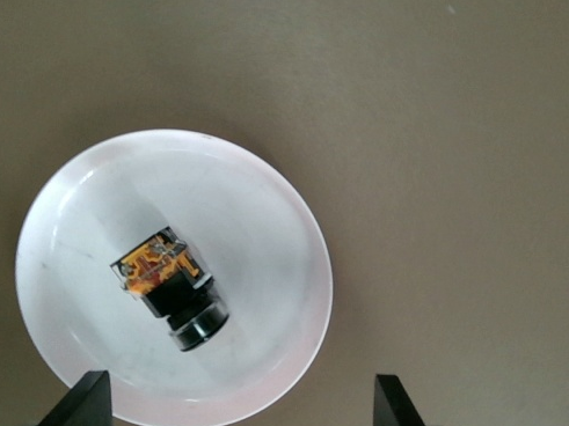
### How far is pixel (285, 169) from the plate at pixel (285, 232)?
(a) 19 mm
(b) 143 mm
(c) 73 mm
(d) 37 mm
(d) 37 mm

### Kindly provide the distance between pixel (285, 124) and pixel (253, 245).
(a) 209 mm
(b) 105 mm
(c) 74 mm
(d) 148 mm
(c) 74 mm

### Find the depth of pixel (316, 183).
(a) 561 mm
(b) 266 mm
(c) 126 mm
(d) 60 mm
(b) 266 mm

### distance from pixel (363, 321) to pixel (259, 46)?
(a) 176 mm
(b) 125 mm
(a) 176 mm

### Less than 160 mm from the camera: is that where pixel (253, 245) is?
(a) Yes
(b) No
(b) No

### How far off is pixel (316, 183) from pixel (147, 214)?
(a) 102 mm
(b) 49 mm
(a) 102 mm

